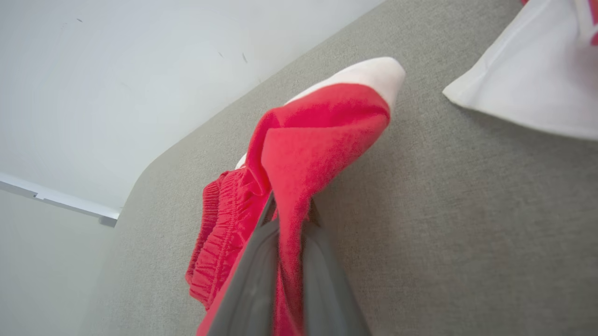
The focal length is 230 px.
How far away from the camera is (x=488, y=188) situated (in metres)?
0.110

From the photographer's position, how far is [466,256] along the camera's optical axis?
10.7 cm

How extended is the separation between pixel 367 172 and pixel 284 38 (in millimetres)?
364

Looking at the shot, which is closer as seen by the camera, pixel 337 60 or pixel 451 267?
pixel 451 267

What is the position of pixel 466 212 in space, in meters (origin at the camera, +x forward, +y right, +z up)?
(0.113, 0.083, -0.013)

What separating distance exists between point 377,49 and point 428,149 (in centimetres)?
12.2

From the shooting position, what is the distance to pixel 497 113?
0.372 feet

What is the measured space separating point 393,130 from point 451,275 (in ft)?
0.310

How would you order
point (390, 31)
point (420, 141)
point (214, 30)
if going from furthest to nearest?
1. point (214, 30)
2. point (390, 31)
3. point (420, 141)

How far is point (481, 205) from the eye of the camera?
110 mm

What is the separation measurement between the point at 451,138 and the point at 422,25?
0.115 meters

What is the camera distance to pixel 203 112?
20.91 inches

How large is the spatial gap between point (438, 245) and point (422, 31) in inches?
6.52

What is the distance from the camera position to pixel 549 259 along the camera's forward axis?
0.289 ft

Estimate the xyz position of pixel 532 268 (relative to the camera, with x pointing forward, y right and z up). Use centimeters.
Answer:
(9.1, 9.6, -3.4)

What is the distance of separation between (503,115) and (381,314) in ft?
0.392

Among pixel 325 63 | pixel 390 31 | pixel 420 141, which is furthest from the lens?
pixel 325 63

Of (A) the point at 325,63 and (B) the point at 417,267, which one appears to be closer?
(B) the point at 417,267

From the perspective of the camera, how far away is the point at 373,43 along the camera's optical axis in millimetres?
213

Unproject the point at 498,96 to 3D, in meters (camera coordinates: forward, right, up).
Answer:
(0.112, 0.100, 0.045)

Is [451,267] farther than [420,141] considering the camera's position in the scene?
No

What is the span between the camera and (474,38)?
144mm

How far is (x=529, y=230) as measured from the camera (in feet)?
0.312
